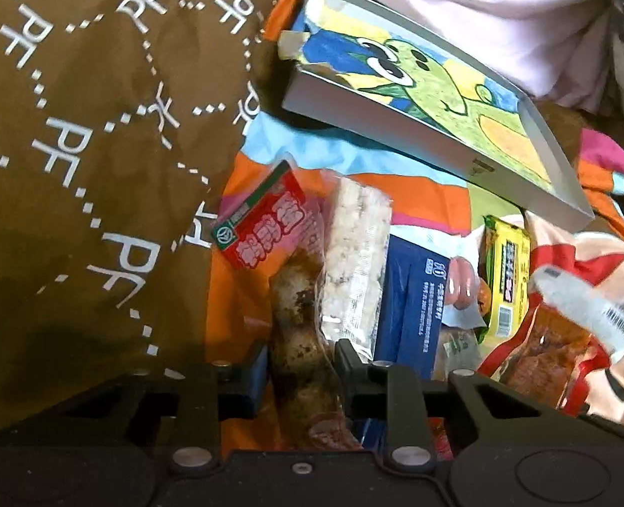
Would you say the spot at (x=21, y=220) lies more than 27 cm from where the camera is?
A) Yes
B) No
B
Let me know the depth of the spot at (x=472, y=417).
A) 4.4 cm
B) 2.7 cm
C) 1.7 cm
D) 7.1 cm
D
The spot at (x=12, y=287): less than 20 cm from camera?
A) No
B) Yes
B
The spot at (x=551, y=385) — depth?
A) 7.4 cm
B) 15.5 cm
B
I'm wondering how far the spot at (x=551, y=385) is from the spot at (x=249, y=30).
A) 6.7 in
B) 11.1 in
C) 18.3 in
B
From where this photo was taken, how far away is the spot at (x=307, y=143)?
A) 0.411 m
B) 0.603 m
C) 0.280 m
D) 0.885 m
C
